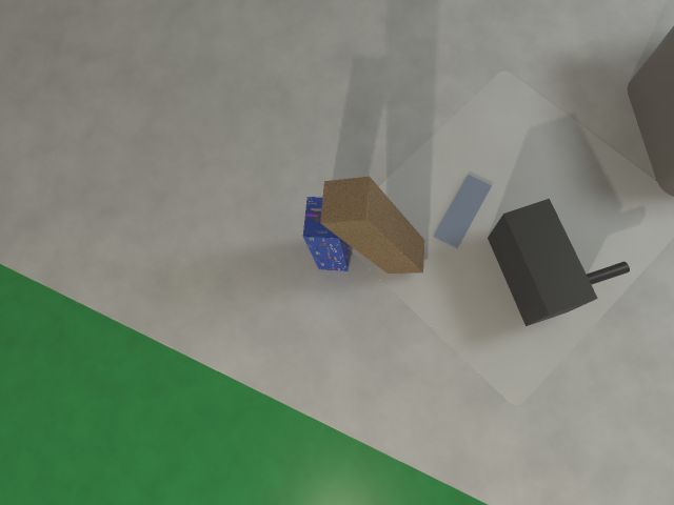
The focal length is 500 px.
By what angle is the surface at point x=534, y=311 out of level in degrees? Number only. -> 90
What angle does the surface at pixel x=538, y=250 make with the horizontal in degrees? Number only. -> 0
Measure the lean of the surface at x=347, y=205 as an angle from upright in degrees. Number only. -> 70
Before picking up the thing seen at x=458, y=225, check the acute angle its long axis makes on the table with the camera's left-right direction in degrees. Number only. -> 59
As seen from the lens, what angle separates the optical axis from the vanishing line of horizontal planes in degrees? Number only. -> 73
